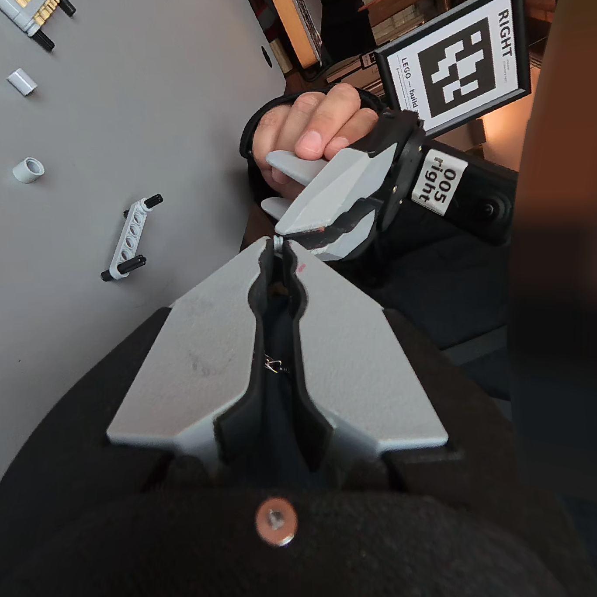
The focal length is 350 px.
Give me the range from the camera to pixel [235, 418]. Tell me briefly. 0.070 m, roughly.
How far does the grey bush at [28, 169] sit from the small grey sleeve at [22, 81]? Tell me briefly. The distance is about 0.044 m.
What's the range from the camera to the small grey sleeve at [22, 81]? Tell me briefly. Roughly 0.134 m from the viewpoint.
Depth of pixel [501, 176] from the viewer? Tell me briefly. Looks like 0.222 m.
Does pixel [56, 362] sit beyond the 0.09 m mark from the camera? yep
From the camera's viewpoint, is the grey bush at [28, 169] closer in than pixel [369, 254]? yep
Pixel [235, 418] and pixel [56, 362]: distance? Tell me briefly. Close to 0.095 m.
Could you tell me how far apart pixel [501, 176] and pixel [492, 456] really are? Tell me briefly. Looks like 0.209 m.
